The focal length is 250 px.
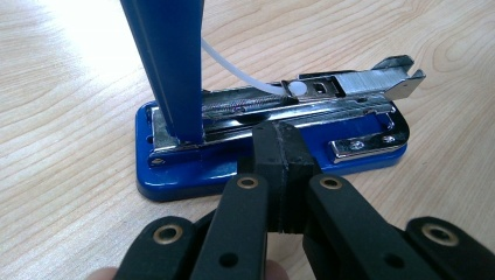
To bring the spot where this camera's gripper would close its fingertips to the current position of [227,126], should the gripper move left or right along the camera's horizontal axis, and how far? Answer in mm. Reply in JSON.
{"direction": "left", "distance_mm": 18}

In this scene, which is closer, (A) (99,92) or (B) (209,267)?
(B) (209,267)

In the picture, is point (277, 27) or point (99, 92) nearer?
point (99, 92)

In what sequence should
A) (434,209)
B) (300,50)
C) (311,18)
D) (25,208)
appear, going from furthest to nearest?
(311,18), (300,50), (434,209), (25,208)

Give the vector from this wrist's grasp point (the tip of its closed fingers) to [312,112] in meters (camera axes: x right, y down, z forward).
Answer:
(0.020, -0.020, 0.001)

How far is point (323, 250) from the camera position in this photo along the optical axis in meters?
0.060

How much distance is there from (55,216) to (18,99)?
71 mm

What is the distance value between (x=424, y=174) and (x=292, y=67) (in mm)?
98

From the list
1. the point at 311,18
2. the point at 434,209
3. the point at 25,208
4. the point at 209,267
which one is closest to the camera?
the point at 209,267

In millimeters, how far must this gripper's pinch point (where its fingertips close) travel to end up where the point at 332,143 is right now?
30

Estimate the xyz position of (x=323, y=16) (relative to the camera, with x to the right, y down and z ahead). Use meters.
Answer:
(0.063, -0.102, 0.208)

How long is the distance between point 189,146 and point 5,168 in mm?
81

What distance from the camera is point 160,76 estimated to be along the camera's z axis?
6.9cm

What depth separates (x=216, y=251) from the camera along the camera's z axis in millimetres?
44

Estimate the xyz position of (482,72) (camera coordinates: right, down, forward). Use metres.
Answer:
(0.175, -0.050, 0.188)

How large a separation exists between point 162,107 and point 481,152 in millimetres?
176

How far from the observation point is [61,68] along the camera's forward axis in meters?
0.144

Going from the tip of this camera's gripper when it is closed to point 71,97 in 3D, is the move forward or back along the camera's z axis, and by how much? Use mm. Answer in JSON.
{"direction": "forward", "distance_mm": 20}

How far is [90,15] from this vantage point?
0.572 feet

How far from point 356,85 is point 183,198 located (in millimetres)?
93

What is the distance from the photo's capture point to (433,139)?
147 millimetres

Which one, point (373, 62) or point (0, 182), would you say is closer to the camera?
point (0, 182)

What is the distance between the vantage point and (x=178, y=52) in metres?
0.063

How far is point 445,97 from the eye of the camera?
0.552ft

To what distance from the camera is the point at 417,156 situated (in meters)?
0.138

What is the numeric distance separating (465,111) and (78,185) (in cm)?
22.4

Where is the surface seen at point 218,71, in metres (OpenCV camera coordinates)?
(-0.018, -0.043, 0.157)
